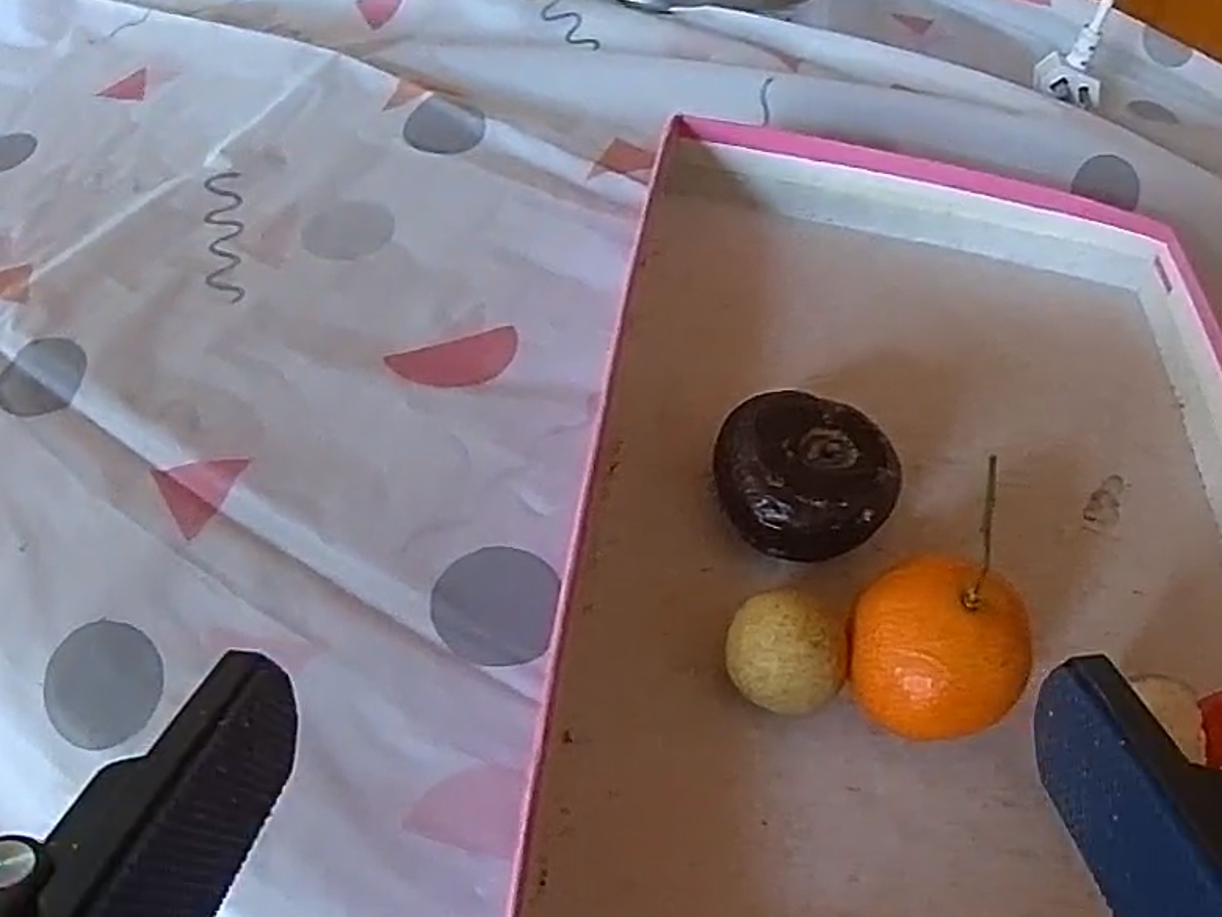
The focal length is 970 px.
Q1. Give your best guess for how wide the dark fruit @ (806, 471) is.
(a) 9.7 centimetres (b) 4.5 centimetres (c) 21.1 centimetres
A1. b

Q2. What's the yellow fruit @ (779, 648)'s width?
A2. 2.5 centimetres

